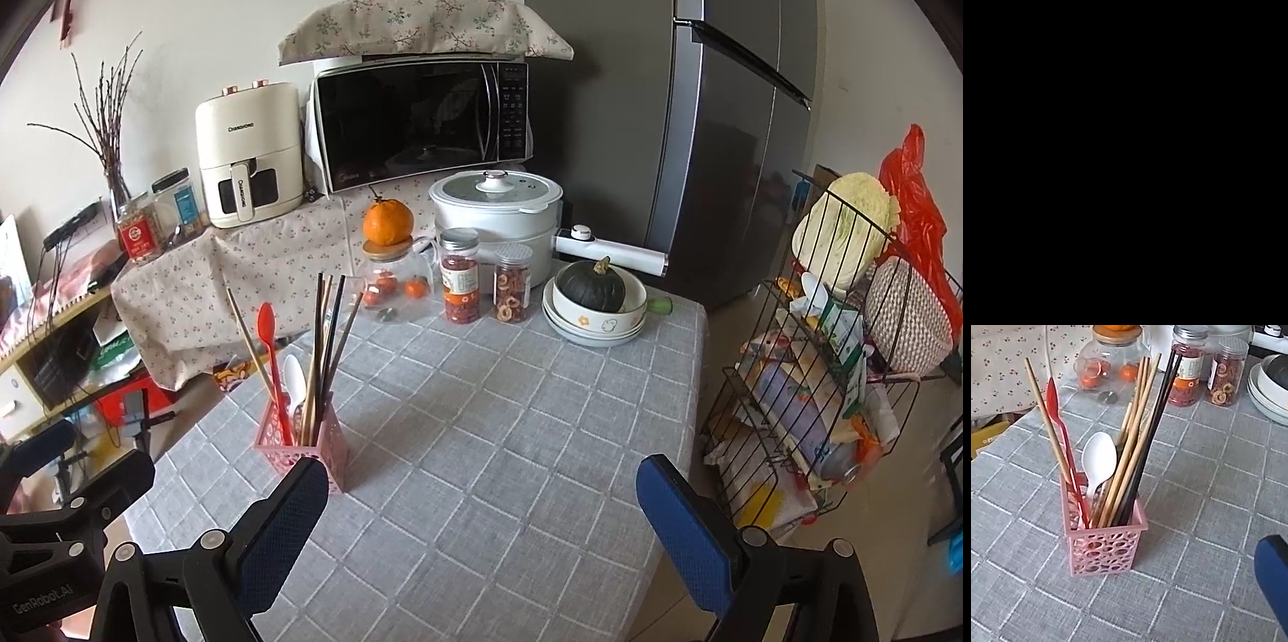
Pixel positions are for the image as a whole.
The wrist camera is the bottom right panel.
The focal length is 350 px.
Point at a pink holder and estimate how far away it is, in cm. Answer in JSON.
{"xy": [1104, 543], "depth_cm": 32.7}
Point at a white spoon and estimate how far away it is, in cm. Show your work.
Pixel: (1098, 455)
Opposite edges: (1099, 431), (1099, 485)
Size in pixels = 485 - 431 = 54 px
Actual size ≈ 5.5 cm
Distance = focal length × actual size / size in pixels = 350 × 5.5 / 54 = 35.6 cm
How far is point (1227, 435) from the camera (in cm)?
55.5
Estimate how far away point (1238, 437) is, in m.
0.554
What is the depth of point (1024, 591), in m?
0.354
